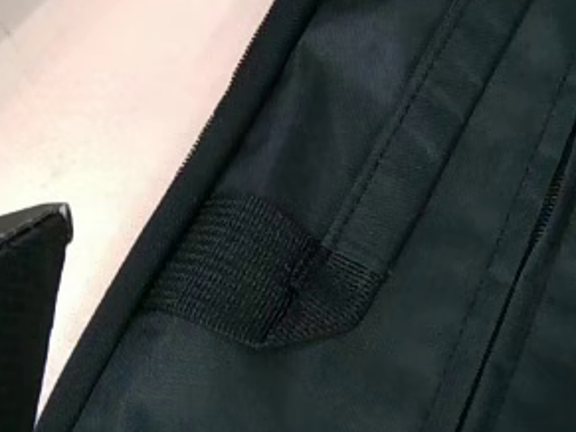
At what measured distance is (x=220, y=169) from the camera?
205 mm

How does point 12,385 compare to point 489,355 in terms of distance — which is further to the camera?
point 489,355

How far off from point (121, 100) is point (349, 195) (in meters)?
0.081

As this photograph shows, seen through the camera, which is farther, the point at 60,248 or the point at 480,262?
the point at 480,262

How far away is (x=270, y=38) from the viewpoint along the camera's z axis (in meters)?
0.219

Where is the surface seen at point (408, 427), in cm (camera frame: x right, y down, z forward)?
(2.7, 4.7, 18.0)

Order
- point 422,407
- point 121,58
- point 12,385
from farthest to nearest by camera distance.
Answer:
point 121,58 > point 422,407 > point 12,385

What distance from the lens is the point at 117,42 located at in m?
0.242

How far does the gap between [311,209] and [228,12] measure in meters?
0.086

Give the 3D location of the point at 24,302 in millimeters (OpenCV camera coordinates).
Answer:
(-29, 9, 86)

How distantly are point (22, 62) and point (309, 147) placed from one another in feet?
0.324

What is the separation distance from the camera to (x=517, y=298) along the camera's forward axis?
19.3cm

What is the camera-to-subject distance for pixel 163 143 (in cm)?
23.0

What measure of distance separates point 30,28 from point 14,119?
32mm

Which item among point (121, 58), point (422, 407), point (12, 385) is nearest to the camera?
point (12, 385)

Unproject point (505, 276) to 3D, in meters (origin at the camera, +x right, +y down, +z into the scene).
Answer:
(0.053, 0.015, 0.195)

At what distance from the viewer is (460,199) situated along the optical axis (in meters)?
0.203

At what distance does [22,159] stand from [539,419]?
0.504ft

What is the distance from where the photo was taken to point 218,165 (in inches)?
8.06

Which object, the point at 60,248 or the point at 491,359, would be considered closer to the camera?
the point at 60,248

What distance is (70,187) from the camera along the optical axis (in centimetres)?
22.3

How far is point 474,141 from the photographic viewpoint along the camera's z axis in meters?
0.209

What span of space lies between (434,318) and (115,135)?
10.6 cm
